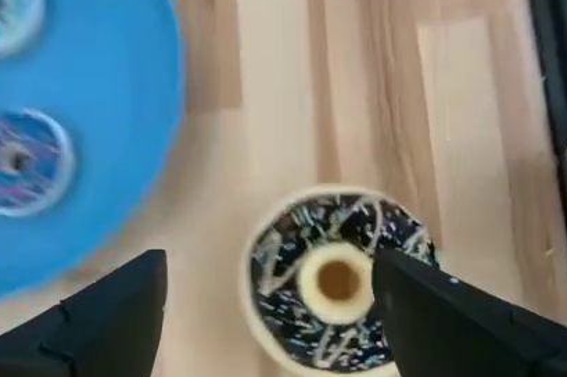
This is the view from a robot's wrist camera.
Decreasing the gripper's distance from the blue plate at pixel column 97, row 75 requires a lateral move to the left.
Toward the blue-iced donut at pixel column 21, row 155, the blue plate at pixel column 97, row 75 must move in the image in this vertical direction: down.
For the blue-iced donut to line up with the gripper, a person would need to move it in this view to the right.
